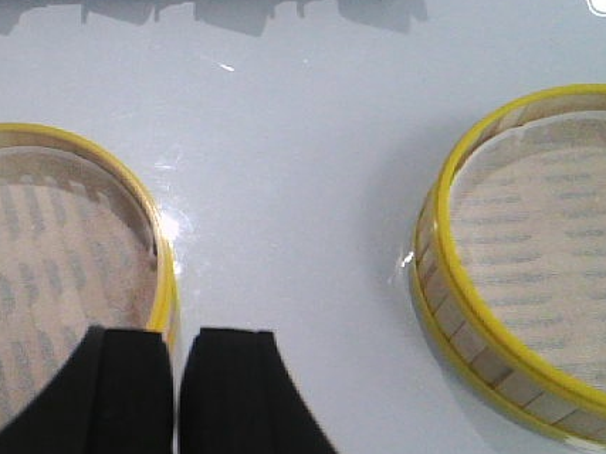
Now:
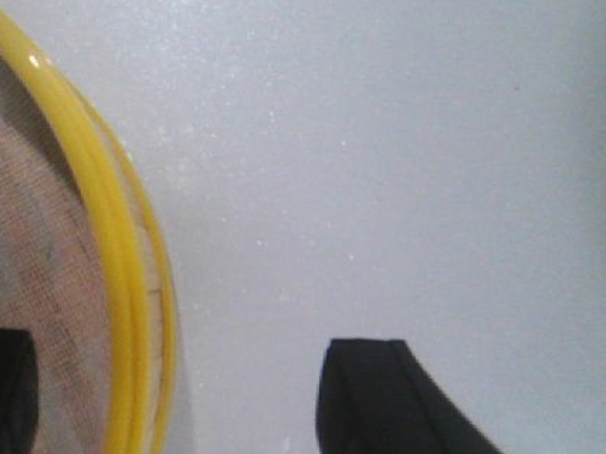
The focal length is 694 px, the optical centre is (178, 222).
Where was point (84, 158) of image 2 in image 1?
[151, 210]
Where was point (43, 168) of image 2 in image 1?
[126, 229]
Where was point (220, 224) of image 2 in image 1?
[200, 269]
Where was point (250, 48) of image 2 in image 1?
[216, 199]
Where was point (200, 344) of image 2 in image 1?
[189, 320]
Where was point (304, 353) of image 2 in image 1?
[237, 325]
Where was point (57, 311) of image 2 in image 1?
[128, 286]
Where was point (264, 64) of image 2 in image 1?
[222, 205]
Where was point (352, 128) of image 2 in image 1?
[260, 232]
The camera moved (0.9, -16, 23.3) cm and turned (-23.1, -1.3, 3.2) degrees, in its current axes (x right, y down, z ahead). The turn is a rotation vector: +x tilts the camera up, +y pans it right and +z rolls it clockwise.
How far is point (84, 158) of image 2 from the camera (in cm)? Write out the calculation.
In image 1: (151, 210)
Lens distortion: small
Without the rotation = (151, 210) rotated by (23.1, 1.3, -3.2) degrees = (156, -87)
Disparity in y = -87 − 158 = -245 px
Pixels from centre = -87 − 222 = -309 px
Depth = (focal length × move down − pixels from centre × move ahead) / disparity = (694 × (-16) − (-309) × 23.3) / (-245) = (-11104 − (-7199.7)) / (-245) = -3904.3 / (-245) = 15.9 cm
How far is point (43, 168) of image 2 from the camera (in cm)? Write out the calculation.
In image 1: (126, 229)
Lens distortion: small
Without the rotation = (126, 229) rotated by (23.1, 1.3, -3.2) degrees = (131, -63)
Disparity in y = -63 − 168 = -231 px
Pixels from centre = -63 − 222 = -285 px
Depth = (focal length × move down − pixels from centre × move ahead) / disparity = (694 × (-16) − (-285) × 23.3) / (-231) = (-11104 − (-6640.5)) / (-231) = -4463.5 / (-231) = 19.3 cm
